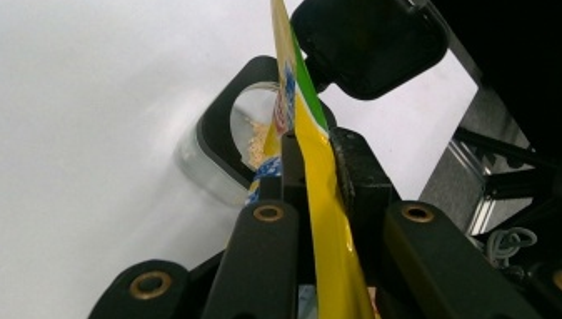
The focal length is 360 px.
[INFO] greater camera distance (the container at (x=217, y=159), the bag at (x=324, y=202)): the container
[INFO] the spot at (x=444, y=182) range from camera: 1.367 metres
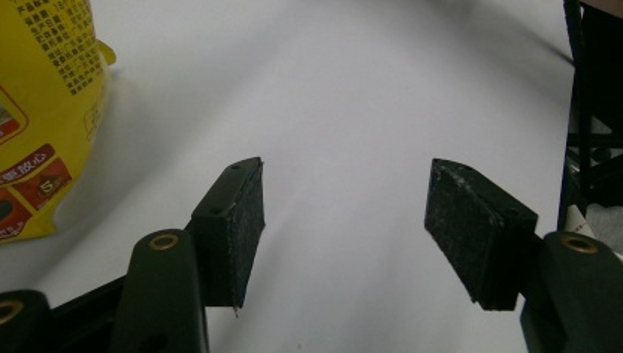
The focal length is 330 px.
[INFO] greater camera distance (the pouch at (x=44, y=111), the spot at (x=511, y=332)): the spot at (x=511, y=332)
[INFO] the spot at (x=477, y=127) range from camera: 0.245 metres
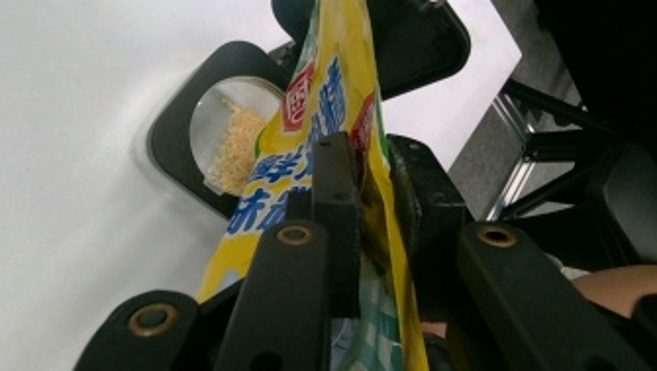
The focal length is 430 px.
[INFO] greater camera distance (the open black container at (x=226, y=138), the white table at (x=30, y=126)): the open black container
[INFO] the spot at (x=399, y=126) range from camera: 0.349 metres
